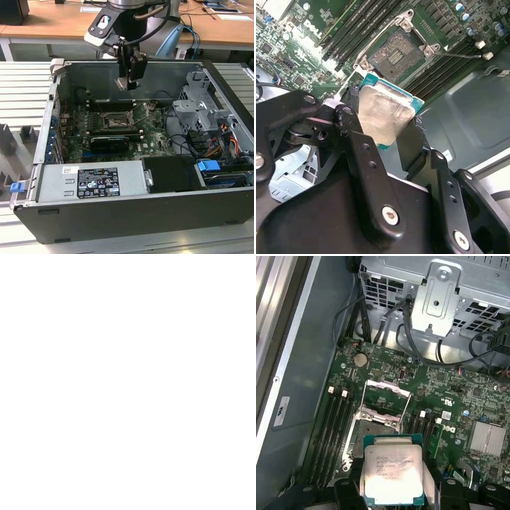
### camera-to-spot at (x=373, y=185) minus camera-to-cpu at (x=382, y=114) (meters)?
Around -0.077 m, I think.

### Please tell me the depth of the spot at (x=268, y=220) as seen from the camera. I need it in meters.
It's roughly 0.052 m from the lens.

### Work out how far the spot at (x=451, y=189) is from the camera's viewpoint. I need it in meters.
The depth is 0.092 m.

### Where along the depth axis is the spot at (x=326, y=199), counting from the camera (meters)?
About 0.064 m from the camera.

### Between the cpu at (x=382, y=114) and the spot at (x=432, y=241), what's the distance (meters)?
0.091 m

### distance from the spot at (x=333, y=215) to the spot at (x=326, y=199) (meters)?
Best guess: 0.006 m.

